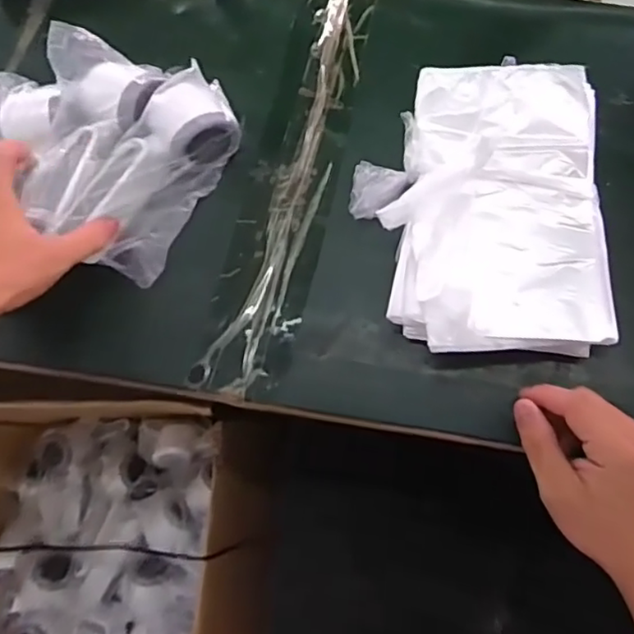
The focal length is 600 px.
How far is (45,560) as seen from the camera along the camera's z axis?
3.459ft

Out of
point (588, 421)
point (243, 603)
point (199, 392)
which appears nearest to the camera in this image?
point (588, 421)

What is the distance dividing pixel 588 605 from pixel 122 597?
67.7 cm

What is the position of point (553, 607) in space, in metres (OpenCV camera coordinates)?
(0.221, 0.257, 0.582)

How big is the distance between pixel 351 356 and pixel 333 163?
16.1 cm

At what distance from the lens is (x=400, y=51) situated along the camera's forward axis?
0.514 m

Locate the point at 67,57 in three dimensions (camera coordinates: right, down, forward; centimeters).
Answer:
(-19.4, -21.1, 49.8)

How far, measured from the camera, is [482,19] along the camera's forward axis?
50.3 cm

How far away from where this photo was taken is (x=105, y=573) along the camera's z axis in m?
1.014

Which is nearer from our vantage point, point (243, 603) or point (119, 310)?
point (119, 310)

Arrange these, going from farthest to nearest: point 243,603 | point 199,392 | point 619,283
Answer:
1. point 243,603
2. point 199,392
3. point 619,283

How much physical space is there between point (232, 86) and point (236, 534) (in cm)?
48.9

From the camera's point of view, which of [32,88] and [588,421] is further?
[32,88]

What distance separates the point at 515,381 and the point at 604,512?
0.107 m

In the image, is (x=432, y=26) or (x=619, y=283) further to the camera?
(x=432, y=26)

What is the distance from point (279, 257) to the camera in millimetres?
504

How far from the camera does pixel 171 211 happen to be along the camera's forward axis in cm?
51.4

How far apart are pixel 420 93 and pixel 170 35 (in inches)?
10.59

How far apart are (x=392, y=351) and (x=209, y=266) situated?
16.4 cm

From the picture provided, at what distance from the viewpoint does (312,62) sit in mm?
542

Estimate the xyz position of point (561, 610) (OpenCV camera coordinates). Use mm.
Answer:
(227, 259, 579)

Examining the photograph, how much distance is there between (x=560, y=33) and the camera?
1.592 ft

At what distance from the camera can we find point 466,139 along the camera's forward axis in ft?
1.428
